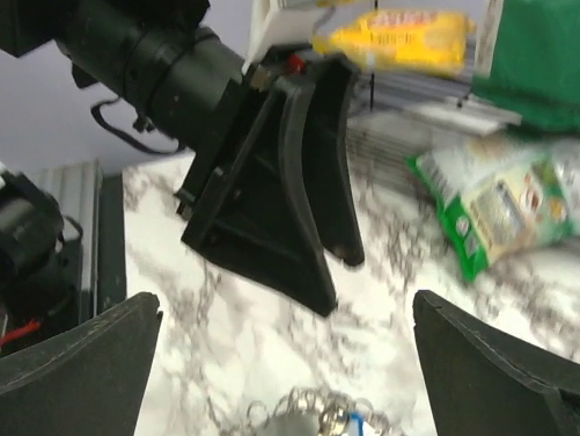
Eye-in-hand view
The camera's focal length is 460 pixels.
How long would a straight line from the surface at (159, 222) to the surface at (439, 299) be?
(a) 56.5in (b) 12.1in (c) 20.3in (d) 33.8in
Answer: c
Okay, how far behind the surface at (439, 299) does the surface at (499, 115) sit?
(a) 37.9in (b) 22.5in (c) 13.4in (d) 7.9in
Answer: c
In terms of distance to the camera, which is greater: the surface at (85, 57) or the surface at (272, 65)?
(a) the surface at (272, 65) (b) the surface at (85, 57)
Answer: b
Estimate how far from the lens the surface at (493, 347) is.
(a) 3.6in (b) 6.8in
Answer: a
